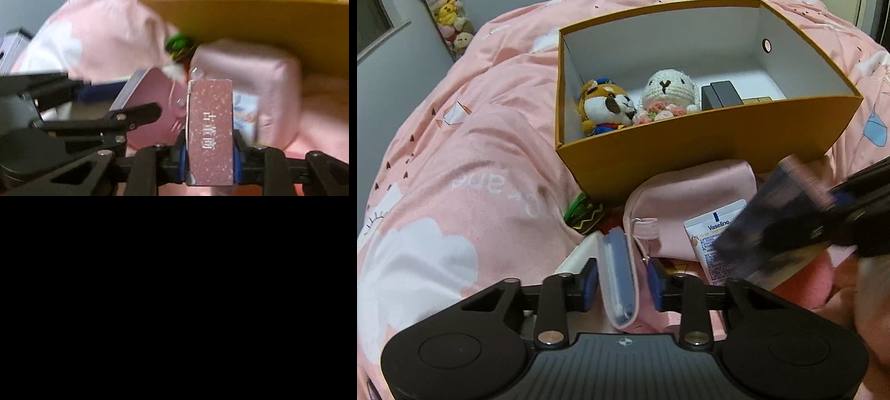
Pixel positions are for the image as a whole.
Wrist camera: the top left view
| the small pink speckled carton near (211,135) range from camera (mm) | 109 |
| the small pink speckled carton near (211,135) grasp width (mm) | 20 |
